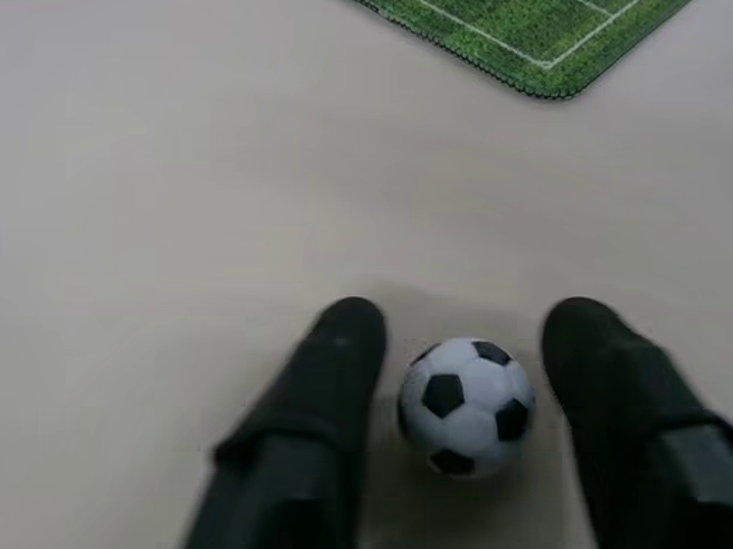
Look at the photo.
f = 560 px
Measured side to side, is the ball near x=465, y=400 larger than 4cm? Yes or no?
No.
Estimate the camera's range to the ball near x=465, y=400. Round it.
Roughly 9cm from the viewpoint.
